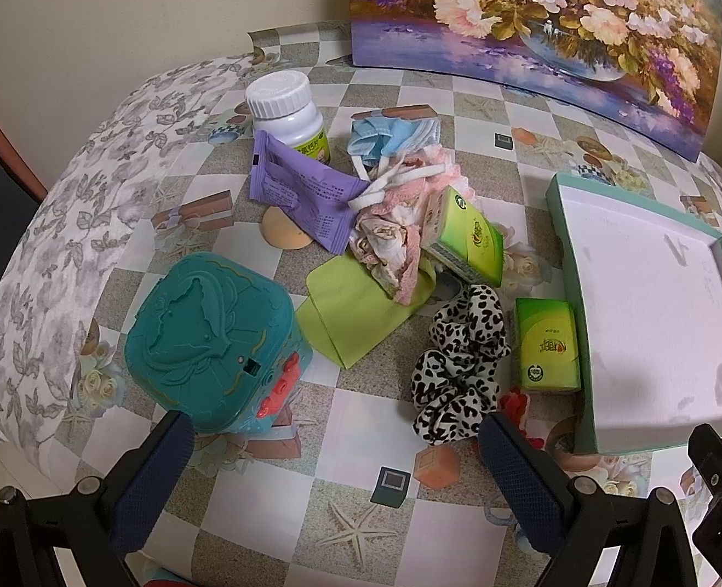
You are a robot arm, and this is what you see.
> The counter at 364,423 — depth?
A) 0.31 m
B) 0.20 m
B) 0.20 m
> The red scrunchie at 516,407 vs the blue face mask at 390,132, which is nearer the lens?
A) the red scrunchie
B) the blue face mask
A) the red scrunchie
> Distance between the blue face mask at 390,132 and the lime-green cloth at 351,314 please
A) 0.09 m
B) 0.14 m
B) 0.14 m
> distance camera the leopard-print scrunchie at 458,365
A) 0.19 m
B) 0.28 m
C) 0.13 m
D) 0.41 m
A) 0.19 m
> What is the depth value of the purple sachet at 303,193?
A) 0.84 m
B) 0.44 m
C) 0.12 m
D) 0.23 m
D) 0.23 m
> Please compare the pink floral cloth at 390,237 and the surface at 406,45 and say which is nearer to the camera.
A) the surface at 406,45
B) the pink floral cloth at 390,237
B) the pink floral cloth at 390,237
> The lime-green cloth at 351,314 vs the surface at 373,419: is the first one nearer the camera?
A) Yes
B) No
B) No
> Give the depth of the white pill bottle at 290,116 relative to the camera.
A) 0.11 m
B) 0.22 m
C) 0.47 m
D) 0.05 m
B) 0.22 m
